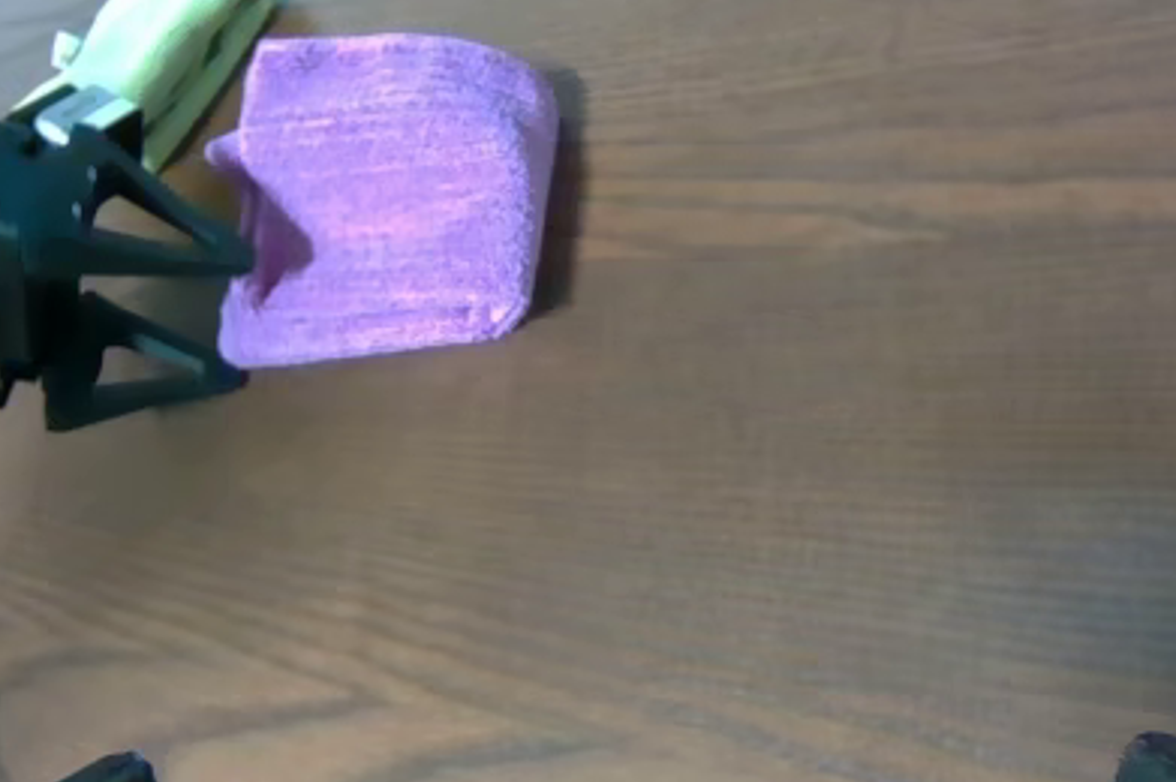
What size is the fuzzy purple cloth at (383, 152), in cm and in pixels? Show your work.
Actual size ~ 12.7 cm
Edges: (378, 37), (394, 350)
Apparent size = sqrt((394 - 378)**2 + (350 - 37)**2) = 313 px
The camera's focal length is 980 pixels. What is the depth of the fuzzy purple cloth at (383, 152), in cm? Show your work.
Distance from the camera = focal length * actual size / apparent size = 980 * 12.7 / 313 = 39.8 cm
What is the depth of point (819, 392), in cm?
31.2
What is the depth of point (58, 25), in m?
0.724
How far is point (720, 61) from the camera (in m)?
0.401
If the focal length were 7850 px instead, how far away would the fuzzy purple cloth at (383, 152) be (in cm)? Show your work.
Distance from the camera = focal length * actual size / apparent size = 7850 * 12.7 / 313 = 318.5 cm
